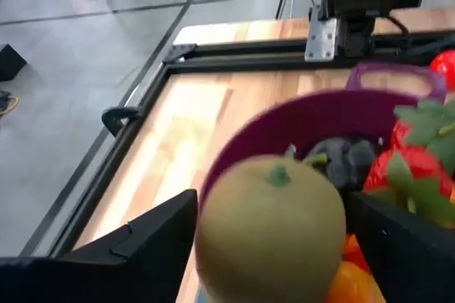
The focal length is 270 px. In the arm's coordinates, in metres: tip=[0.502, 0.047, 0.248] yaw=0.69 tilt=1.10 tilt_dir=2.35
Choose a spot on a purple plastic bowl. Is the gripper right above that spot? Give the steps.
Purple plastic bowl: pixel (315, 126)
Where the gripper would land: (274, 201)
Offset right in the picture ≈ 0.029 m
Offset up in the picture ≈ 0.077 m
Picture right, in the arm's axes = (cos(yaw), sin(yaw)) = (cos(0.69), sin(0.69)) = (0.771, 0.637)
Picture up, in the arm's axes = (-sin(yaw), cos(yaw)) = (-0.637, 0.771)
Move = offset right * picture right + offset up * picture up = 0.029 * (0.771, 0.637) + 0.077 * (-0.637, 0.771) = (-0.027, 0.078) m
Target = tip + move = (0.502, 0.047) + (-0.027, 0.078) = (0.475, 0.125) m
Distance to move = sqrt((-0.027)^2 + 0.078^2) = 0.083 m
Lined up (within 0.02 m)? 0.083 >= 0.02, so no
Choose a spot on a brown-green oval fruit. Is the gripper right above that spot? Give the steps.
Brown-green oval fruit: pixel (270, 223)
Where the gripper would land: (274, 201)
Offset right in the picture ≈ 0.000 m
Offset up in the picture ≈ -0.019 m
Picture right, in the arm's axes = (cos(yaw), sin(yaw)) = (cos(0.69), sin(0.69)) = (0.771, 0.637)
Picture up, in the arm's axes = (-sin(yaw), cos(yaw)) = (-0.637, 0.771)
Move = offset right * picture right + offset up * picture up = 0.000 * (0.771, 0.637) + (-0.019) * (-0.637, 0.771) = (0.012, -0.015) m
Target = tip + move = (0.502, 0.047) + (0.012, -0.015) = (0.514, 0.032) m
Distance to move = sqrt(0.012^2 + (-0.015)^2) = 0.019 m
Lined up (within 0.02 m)? 0.019 < 0.02, so yes
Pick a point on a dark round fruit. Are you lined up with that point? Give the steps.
Dark round fruit: pixel (343, 160)
Where the gripper would land: (274, 201)
Offset right in the picture ≈ 0.037 m
Offset up in the picture ≈ 0.039 m
Picture right, in the arm's axes = (cos(yaw), sin(yaw)) = (cos(0.69), sin(0.69)) = (0.771, 0.637)
Picture up, in the arm's axes = (-sin(yaw), cos(yaw)) = (-0.637, 0.771)
Move = offset right * picture right + offset up * picture up = 0.037 * (0.771, 0.637) + 0.039 * (-0.637, 0.771) = (0.004, 0.054) m
Target = tip + move = (0.502, 0.047) + (0.004, 0.054) = (0.506, 0.101) m
Distance to move = sqrt(0.004^2 + 0.054^2) = 0.054 m
Lined up (within 0.02 m)? 0.054 >= 0.02, so no
